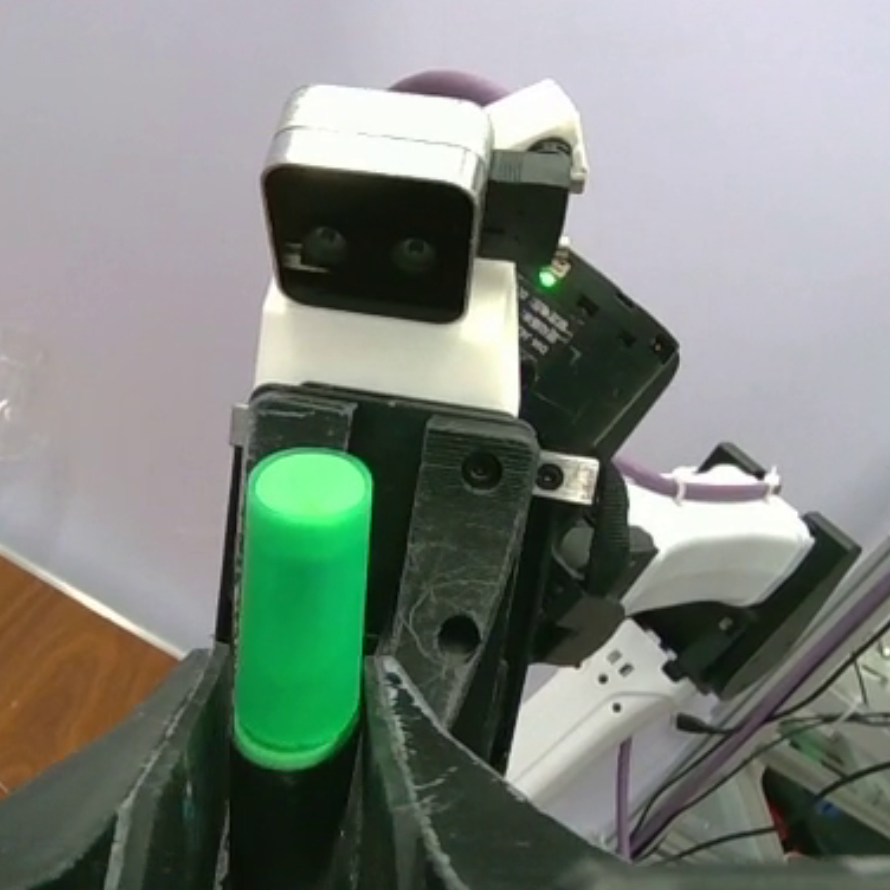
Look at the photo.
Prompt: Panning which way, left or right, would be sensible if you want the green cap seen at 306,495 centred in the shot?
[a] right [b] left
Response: [b]

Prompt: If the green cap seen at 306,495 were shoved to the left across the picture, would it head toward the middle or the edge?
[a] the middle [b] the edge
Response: [b]

